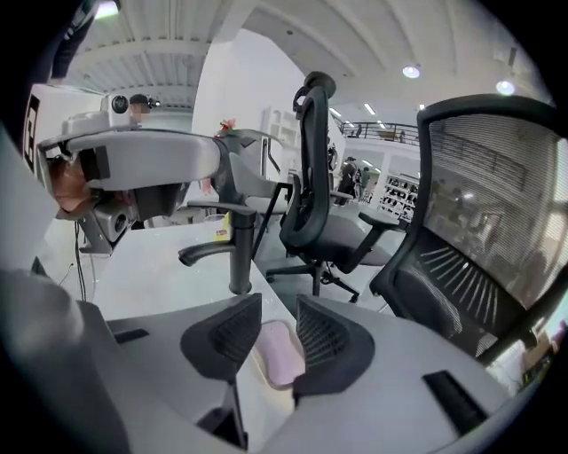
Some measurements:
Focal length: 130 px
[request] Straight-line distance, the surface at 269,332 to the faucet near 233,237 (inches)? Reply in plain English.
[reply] The straight-line distance between the surface at 269,332 and the faucet near 233,237 is 6.5 inches.
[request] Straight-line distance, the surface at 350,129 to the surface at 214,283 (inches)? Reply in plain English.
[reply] The straight-line distance between the surface at 350,129 and the surface at 214,283 is 253.8 inches.
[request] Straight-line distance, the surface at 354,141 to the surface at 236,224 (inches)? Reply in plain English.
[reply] The straight-line distance between the surface at 354,141 and the surface at 236,224 is 231.5 inches.
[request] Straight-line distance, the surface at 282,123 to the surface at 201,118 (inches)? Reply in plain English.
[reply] The straight-line distance between the surface at 282,123 and the surface at 201,118 is 64.5 inches.
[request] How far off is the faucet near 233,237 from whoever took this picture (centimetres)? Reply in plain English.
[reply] The z-distance from the camera to the faucet near 233,237 is 20.6 centimetres.
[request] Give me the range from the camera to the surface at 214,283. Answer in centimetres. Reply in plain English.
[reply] The surface at 214,283 sits 29.5 centimetres from the camera.
